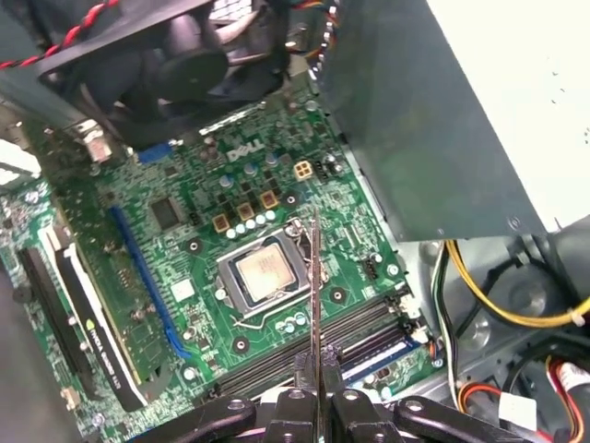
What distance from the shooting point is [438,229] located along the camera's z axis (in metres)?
0.200

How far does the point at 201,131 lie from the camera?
0.259 metres

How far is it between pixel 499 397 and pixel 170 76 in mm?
253

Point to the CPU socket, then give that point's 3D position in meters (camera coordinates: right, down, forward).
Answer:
(263, 278), at (-0.021, 0.035, 0.250)

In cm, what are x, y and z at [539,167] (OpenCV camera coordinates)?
(8.4, -2.0, 12.4)

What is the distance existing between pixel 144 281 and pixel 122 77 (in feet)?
0.437

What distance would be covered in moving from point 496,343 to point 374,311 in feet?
0.336

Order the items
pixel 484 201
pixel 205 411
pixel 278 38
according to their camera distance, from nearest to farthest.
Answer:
pixel 205 411 < pixel 484 201 < pixel 278 38

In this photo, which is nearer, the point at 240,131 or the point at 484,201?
the point at 484,201

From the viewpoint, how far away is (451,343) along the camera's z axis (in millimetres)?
254

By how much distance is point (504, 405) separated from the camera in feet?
0.649

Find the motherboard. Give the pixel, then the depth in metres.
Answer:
(213, 194), 0.258 metres

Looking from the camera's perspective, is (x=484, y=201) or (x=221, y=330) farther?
(x=221, y=330)

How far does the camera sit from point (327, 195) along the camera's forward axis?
0.863ft

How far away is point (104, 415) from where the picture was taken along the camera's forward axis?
9.49 inches

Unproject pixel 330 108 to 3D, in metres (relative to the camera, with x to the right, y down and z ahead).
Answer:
(0.028, -0.089, 0.274)

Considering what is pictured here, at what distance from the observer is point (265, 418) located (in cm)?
10.6

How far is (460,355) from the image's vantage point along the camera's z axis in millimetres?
271

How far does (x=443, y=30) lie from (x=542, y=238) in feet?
0.710
